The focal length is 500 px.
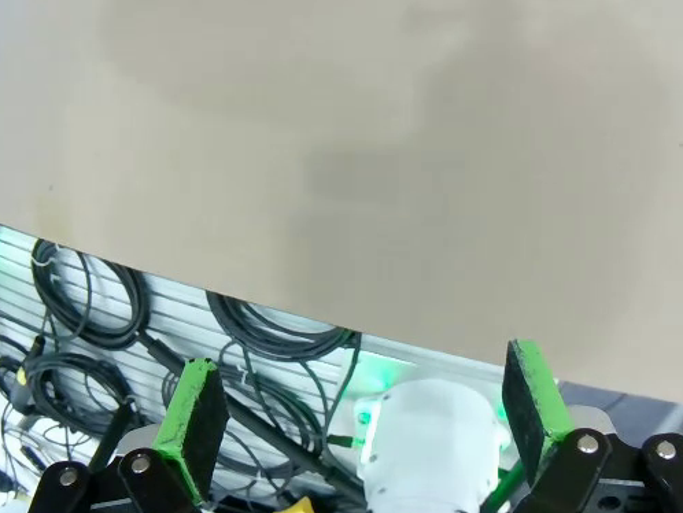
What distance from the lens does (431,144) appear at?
0.858 feet

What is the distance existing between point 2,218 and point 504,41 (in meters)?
0.418

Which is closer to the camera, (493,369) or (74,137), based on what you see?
(74,137)

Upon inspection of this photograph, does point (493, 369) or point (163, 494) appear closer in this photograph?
point (163, 494)

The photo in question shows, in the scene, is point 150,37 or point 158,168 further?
point 158,168

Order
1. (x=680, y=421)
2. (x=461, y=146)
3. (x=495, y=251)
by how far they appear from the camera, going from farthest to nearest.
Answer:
(x=680, y=421) > (x=495, y=251) > (x=461, y=146)

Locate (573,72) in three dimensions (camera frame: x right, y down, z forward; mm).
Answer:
(118, -94, 223)

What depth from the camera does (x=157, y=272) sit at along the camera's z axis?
0.353 meters

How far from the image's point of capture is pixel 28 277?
0.617 metres

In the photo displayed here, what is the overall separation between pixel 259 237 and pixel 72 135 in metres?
0.157

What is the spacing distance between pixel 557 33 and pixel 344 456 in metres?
0.568

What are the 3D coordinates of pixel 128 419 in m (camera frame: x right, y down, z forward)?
(-0.300, 0.228, 0.630)

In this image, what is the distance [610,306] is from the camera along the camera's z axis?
28.4 centimetres

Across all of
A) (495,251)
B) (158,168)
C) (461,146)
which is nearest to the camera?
(461,146)

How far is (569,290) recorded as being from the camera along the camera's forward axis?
285mm

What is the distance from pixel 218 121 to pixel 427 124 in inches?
4.79

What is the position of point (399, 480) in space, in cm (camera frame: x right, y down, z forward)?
(5.4, 21.3, 43.8)

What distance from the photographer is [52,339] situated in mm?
649

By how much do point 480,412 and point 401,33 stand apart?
41.5cm

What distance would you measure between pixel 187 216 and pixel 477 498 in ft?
1.212

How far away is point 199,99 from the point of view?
0.910 feet

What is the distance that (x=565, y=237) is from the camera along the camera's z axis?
0.270m

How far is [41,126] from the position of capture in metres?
0.312
